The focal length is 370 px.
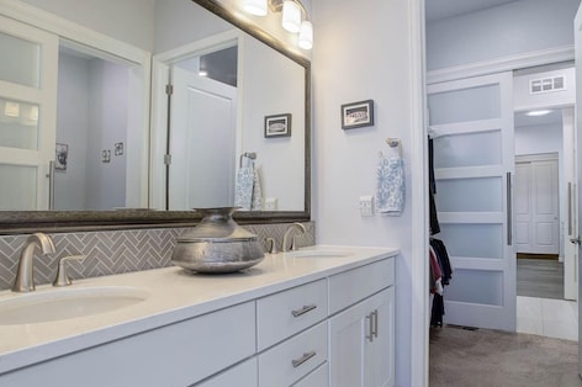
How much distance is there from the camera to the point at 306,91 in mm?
2365

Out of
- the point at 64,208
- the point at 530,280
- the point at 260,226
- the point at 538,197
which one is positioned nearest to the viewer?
the point at 64,208

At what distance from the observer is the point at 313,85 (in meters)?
2.42

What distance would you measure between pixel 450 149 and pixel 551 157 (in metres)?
5.18

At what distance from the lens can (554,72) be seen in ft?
14.5

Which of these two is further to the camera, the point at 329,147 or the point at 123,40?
the point at 329,147

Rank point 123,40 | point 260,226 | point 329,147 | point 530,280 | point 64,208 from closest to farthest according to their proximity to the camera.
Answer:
1. point 64,208
2. point 123,40
3. point 260,226
4. point 329,147
5. point 530,280

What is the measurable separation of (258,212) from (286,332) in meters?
0.92

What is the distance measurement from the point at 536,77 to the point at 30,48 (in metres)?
5.12

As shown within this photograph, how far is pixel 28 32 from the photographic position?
3.64 ft

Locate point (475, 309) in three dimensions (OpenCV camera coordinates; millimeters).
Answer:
(1654, 1050, 3305)

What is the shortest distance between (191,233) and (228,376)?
0.52m

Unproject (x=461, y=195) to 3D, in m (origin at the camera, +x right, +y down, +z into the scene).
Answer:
(1.58, 0.02, 3.46)

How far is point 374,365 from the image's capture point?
1.71m

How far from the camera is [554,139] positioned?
7.17m

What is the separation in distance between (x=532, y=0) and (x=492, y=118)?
40.3 inches

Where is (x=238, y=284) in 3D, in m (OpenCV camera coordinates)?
(-0.15, 0.26, 1.07)

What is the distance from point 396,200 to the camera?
2001mm

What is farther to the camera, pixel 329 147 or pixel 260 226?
pixel 329 147

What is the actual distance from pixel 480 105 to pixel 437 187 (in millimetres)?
816

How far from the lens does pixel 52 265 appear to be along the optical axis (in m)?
1.10

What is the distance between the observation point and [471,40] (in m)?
3.48
